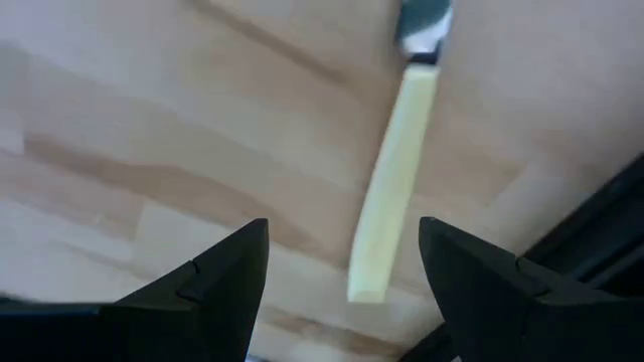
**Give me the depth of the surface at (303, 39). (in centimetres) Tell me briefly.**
10.5 cm or so.

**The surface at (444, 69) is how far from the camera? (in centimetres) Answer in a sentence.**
I'd say 11.0 cm.

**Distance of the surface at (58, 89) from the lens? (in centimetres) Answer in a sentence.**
I'd estimate 11.4 cm.

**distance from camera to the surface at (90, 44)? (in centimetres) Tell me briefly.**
Roughly 10.6 cm from the viewpoint.

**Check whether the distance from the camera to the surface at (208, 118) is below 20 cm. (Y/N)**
Y

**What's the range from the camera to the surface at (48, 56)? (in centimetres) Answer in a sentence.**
It's roughly 10.8 cm from the lens.

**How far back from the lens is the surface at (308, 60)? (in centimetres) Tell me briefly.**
Close to 10.9 cm.

